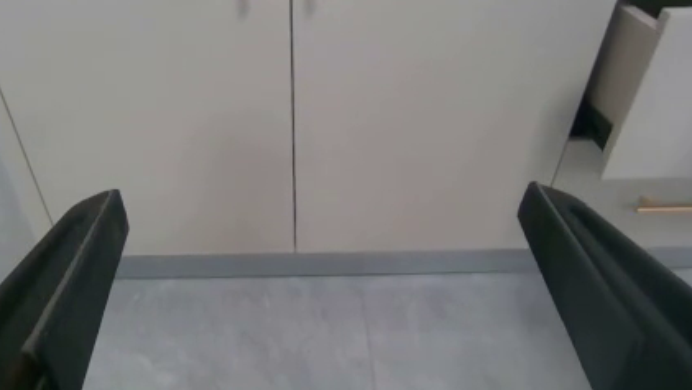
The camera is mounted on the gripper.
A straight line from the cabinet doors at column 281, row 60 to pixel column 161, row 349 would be 531 mm long.
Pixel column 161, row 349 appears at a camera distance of 889 mm.
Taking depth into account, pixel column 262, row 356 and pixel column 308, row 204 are 271 mm apart.
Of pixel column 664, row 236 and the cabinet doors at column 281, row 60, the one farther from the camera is pixel column 664, row 236.
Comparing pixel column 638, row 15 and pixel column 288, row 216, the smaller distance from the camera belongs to pixel column 638, row 15.
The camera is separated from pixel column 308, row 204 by 891 mm.
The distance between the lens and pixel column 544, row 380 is 893 mm.
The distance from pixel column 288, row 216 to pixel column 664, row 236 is 673 mm.
